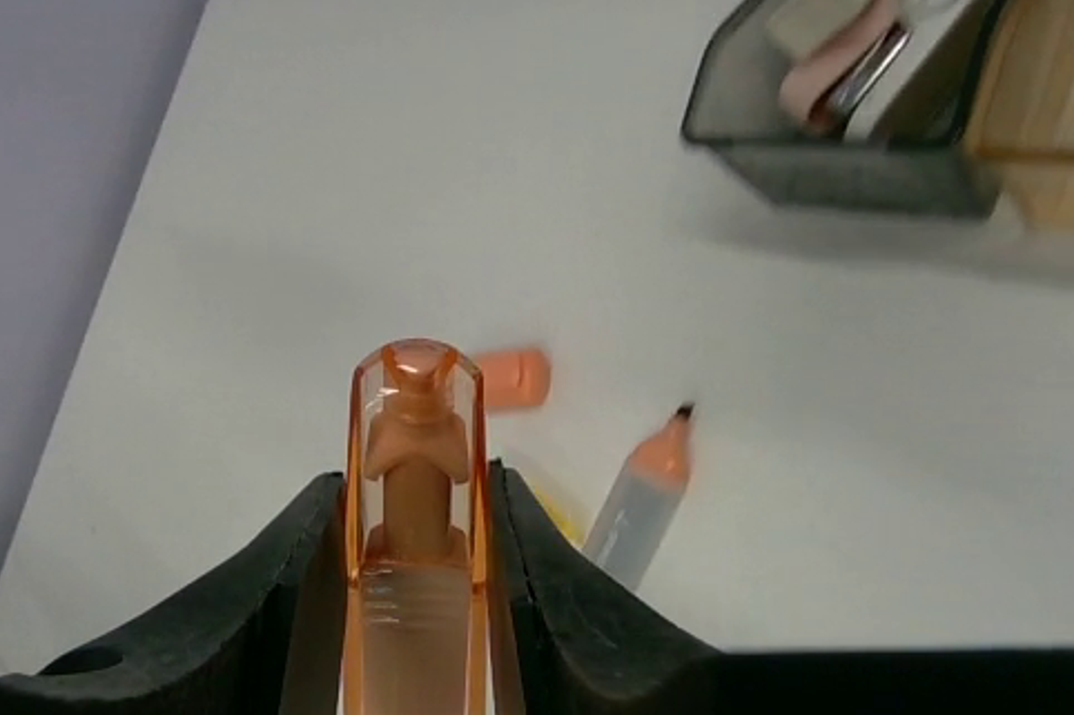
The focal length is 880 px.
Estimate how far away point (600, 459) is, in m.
0.336
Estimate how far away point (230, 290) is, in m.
0.523
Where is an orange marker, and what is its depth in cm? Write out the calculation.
Pixel: (651, 486)
Edges: (617, 476), (675, 505)
Size in pixels = √((675 − 617)² + (505 − 476)²) = 65 px
Real size ≈ 2.3 cm
Depth = focal length × real size ÷ size in pixels = 880 × 2.3 ÷ 65 = 31.1 cm
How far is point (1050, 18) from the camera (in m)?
0.250
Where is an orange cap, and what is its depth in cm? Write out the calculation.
Pixel: (518, 370)
Edges: (510, 351), (518, 408)
Size in pixels = √((518 − 510)² + (408 − 351)²) = 58 px
Real size ≈ 2.4 cm
Depth = focal length × real size ÷ size in pixels = 880 × 2.4 ÷ 58 = 36.4 cm
